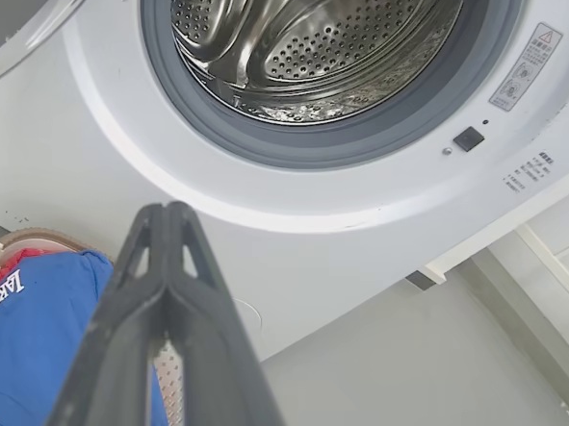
Pixel x=40, y=20 nearer to the lens than pixel x=534, y=173? (yes/no)
yes

What margin of depth does pixel x=510, y=380 have over pixel x=183, y=126?
104.9cm, approximately.

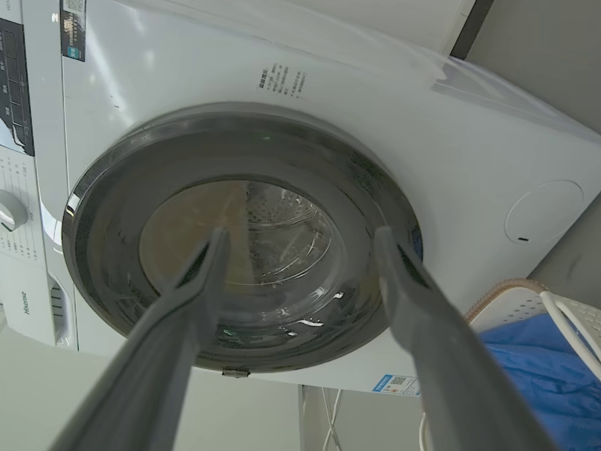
Pixel x=321, y=323 nearer to the lens than pixel x=111, y=128? (yes/no)
no

What margin of depth does pixel x=13, y=425 have over pixel x=545, y=298?
71.6cm, approximately.

